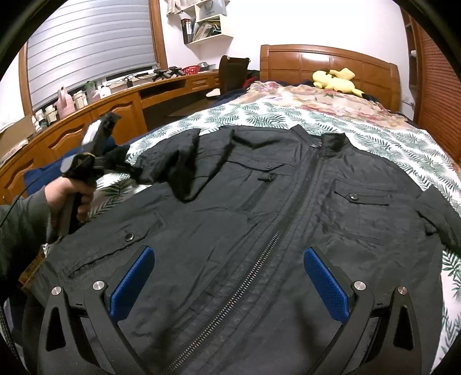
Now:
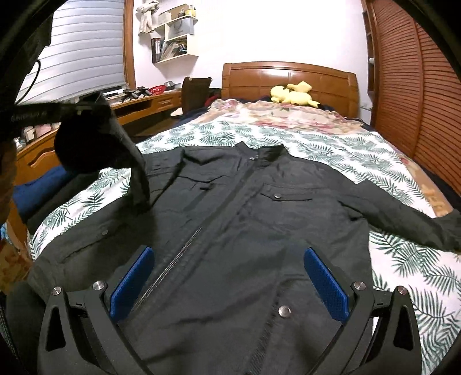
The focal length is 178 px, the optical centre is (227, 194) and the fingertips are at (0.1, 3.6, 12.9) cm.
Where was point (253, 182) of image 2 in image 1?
[323, 176]
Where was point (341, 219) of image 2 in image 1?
[420, 233]
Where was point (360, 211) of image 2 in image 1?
[435, 225]
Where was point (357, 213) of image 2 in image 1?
[432, 227]
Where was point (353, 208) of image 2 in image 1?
[429, 221]
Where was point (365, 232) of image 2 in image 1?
[439, 251]
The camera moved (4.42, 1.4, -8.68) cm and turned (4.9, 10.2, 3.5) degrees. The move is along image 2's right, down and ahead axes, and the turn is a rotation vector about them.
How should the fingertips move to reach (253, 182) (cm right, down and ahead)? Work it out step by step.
In image 1: (323, 176)
Lens distortion: too large to triangulate
Estimated depth ≈ 35.6 cm
Right of the camera = (x - centre x) * depth / focal length = (253 - 227) * 35.6 / 178 = 5.2 cm
Down from the camera = (y - centre y) * depth / focal length = (182 - 194) * 35.6 / 178 = -2.4 cm
Offset = (right, down, depth) - fingertips = (5.2, -2.4, 35.6) - (0.1, 3.6, 12.9) = (5.1, -6.0, 22.7) cm
Would closing now pinch that exact spot? no
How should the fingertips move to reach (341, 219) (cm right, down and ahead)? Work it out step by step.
In image 1: (420, 233)
Lens distortion: too large to triangulate
Estimated depth ≈ 24.9 cm
Right of the camera ≈ 18.7 cm
Down from the camera ≈ 4.1 cm
Offset = (right, down, depth) - fingertips = (18.7, 4.1, 24.9) - (0.1, 3.6, 12.9) = (18.6, 0.5, 12.0) cm
Would closing now pinch that exact spot? no
